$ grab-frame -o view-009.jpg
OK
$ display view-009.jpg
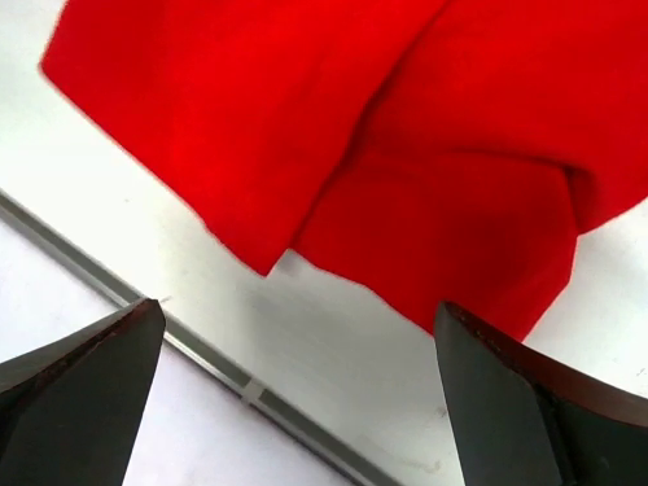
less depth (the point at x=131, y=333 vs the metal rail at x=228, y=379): The point at x=131, y=333
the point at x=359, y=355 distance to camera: 8.1 in
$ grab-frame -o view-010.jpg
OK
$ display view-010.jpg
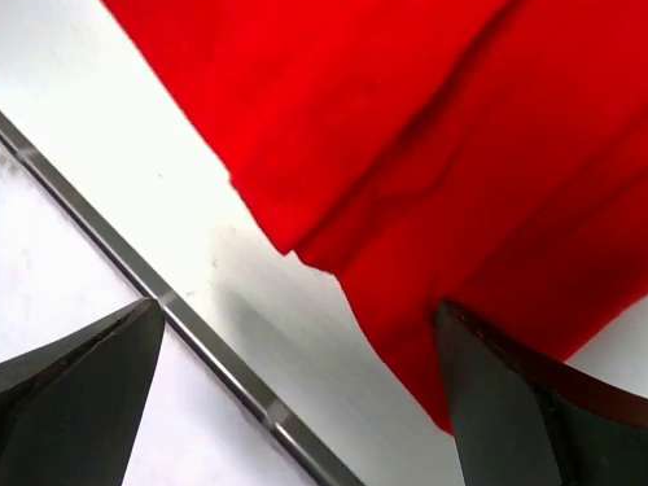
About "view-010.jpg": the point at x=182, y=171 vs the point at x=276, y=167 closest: The point at x=276, y=167
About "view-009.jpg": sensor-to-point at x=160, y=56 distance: 7.2 in
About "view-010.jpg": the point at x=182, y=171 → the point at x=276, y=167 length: 1.8 in
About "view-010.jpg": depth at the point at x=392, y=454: 6.7 in
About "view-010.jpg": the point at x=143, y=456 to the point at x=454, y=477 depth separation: 2.7 in
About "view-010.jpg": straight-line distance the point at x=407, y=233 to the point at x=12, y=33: 7.3 in
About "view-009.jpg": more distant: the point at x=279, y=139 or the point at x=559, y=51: The point at x=279, y=139
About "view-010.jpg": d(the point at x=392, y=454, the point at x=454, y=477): 0.8 in
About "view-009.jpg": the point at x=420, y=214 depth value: 6.9 in
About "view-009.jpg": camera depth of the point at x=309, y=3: 6.4 in
